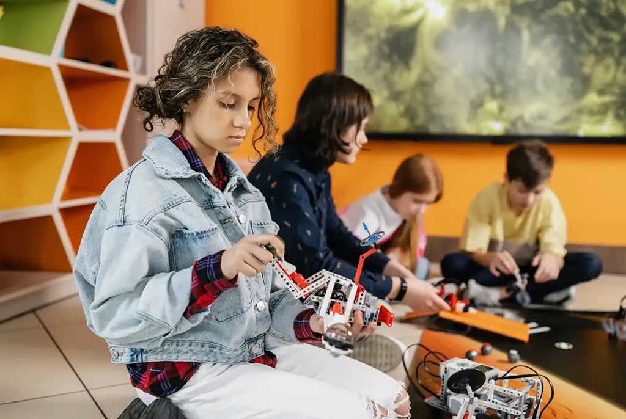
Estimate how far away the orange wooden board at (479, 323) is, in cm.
173.3
